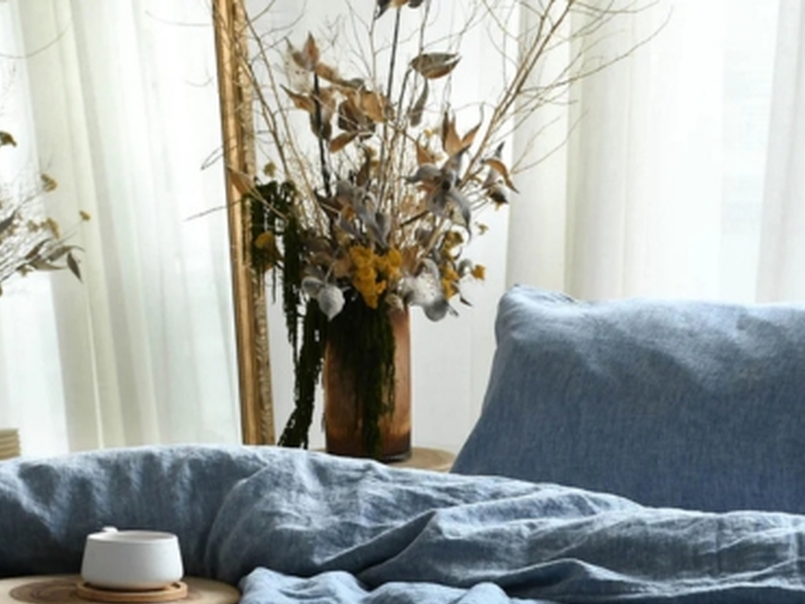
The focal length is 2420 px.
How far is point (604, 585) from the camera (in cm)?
244.2
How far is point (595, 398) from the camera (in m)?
3.043
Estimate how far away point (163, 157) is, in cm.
380.4
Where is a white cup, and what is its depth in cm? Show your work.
Pixel: (131, 559)
Opposite edges: (83, 559), (181, 561)
Size in pixels = √((181 − 83)² + (561 − 559)²) = 98 px
Real size ≈ 10.6 cm
Depth = focal length × real size / size in pixels = 2420 × 10.6 / 98 = 261.8 cm
